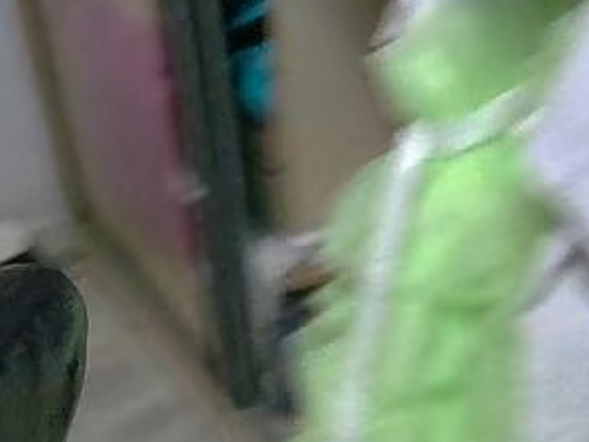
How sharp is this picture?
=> The picture is very blurry, as if the camera or the scene was moving.
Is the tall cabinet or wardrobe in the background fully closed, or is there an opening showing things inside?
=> There is an opening
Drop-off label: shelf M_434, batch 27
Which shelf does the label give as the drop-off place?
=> Shelf M_434
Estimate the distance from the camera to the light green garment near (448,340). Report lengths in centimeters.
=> 70.5
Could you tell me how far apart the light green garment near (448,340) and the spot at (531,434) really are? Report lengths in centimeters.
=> 14.1
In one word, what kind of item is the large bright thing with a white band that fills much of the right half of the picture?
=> Garment
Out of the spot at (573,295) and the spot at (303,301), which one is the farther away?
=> spot at (303,301)
